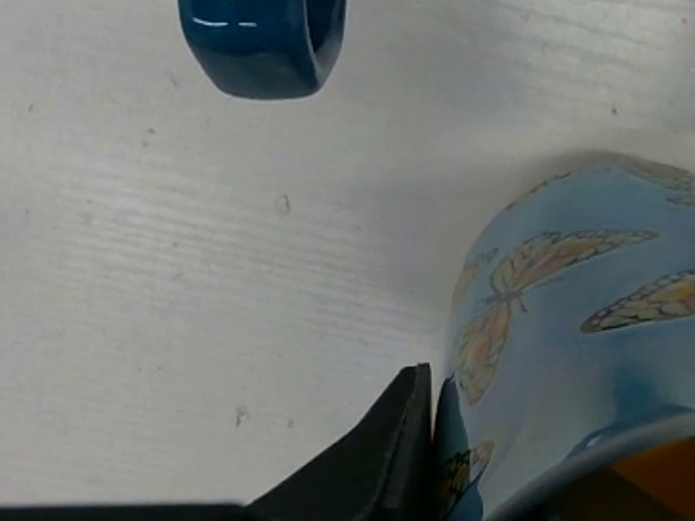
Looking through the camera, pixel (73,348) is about 228 mm away.
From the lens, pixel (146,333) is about 223 mm away.
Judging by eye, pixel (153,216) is 212 mm from the camera.
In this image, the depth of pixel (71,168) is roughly 211 mm.
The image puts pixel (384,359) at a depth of 216 mm.
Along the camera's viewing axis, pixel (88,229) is 216 mm out.
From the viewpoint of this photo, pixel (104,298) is 222 mm away.
